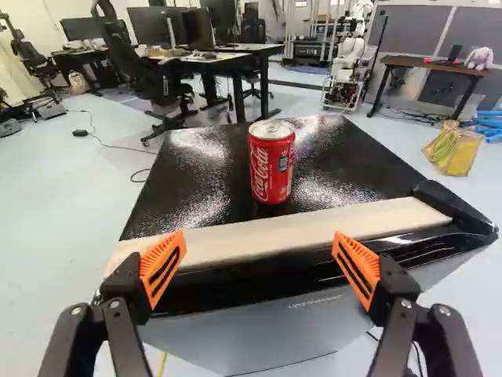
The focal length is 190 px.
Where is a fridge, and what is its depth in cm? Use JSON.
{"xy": [183, 177], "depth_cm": 33.4}
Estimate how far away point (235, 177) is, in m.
0.329
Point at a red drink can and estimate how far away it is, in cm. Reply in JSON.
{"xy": [271, 162], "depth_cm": 22.3}
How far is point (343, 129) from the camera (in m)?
0.452
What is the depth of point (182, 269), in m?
0.210
